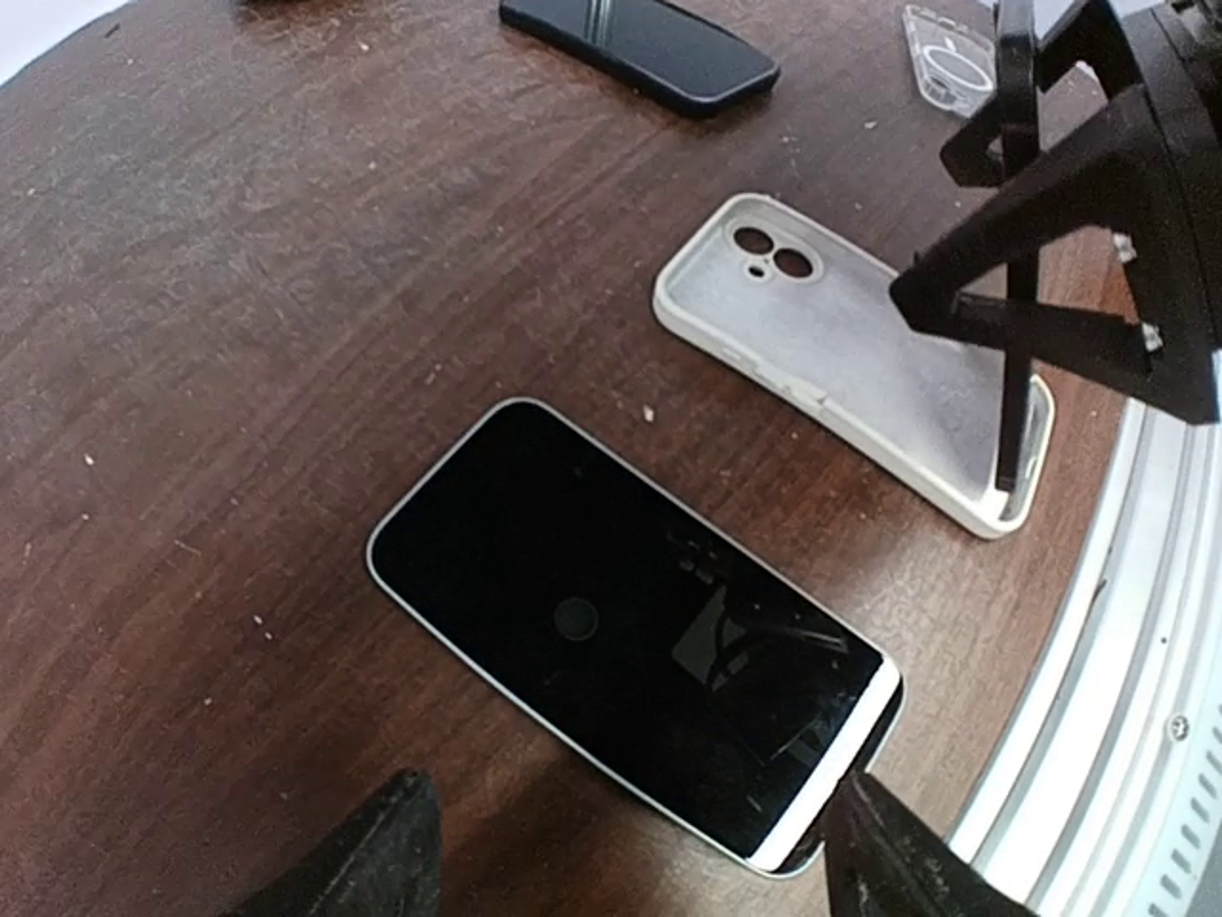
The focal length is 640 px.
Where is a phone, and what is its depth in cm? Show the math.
Location: (629, 631)
Endpoints: (561, 739), (714, 529)
Apparent size = sqrt((714 - 561)**2 + (739 - 529)**2) = 260 px
Physical size ~ 7.1 cm
Distance from the camera = focal length * physical size / apparent size = 640 * 7.1 / 260 = 17.5 cm
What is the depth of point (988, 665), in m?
0.179
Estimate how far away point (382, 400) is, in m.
0.191
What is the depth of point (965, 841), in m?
0.155
